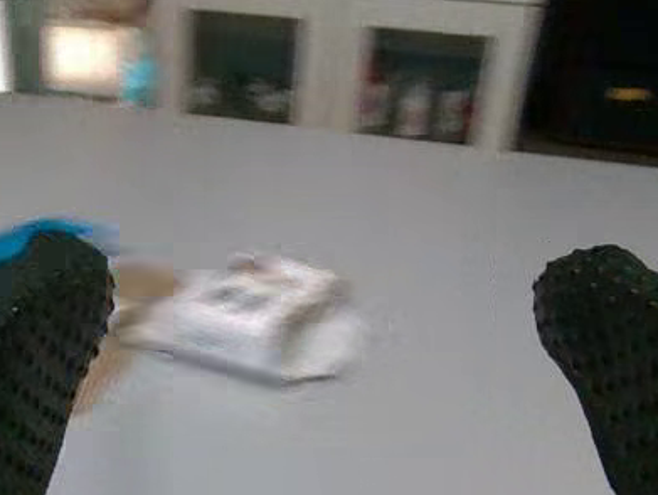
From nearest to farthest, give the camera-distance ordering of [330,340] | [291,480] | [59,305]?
[59,305]
[291,480]
[330,340]

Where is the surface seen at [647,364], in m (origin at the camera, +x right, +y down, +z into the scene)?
(0.038, 0.014, 0.085)

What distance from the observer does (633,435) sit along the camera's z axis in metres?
0.087

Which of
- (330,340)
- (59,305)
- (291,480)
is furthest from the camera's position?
(330,340)

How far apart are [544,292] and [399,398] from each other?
0.249 m

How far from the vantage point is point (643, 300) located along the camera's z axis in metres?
0.086

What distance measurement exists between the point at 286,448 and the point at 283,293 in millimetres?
112

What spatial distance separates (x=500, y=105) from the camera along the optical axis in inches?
49.55

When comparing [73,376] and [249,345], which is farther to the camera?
[249,345]

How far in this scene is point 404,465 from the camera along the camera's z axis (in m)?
0.302

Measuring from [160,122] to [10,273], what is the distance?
0.818 meters

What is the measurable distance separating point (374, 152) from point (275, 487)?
0.612 metres

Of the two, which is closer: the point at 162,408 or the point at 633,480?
the point at 633,480

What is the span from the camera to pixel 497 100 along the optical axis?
1257mm

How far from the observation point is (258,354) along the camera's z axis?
357 mm

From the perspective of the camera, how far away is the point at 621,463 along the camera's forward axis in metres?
0.090

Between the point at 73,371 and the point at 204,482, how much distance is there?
0.205 meters

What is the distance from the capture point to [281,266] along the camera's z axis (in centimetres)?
42.3

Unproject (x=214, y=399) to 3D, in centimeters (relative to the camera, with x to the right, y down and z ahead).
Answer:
(-5.6, 7.4, 32.9)

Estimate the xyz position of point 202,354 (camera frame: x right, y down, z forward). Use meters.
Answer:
(-0.065, 0.055, 0.346)

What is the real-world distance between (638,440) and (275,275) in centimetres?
33.7

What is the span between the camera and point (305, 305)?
39.8cm
